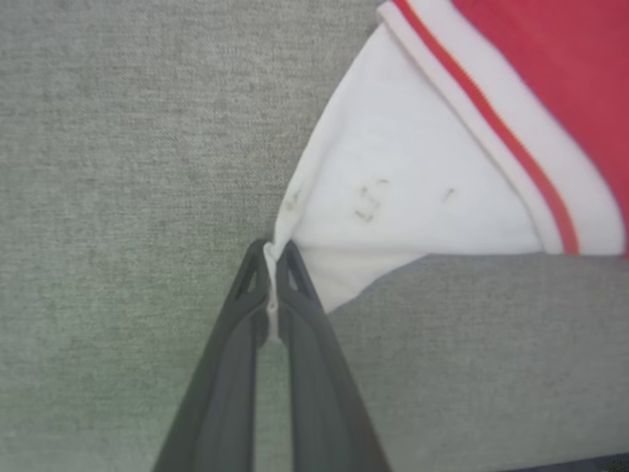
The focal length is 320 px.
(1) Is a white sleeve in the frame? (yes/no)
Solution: yes
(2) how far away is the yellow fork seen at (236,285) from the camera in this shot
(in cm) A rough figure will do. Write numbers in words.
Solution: not visible
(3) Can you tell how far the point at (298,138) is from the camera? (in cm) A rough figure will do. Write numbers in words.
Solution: ten centimetres
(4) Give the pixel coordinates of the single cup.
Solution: not in the image
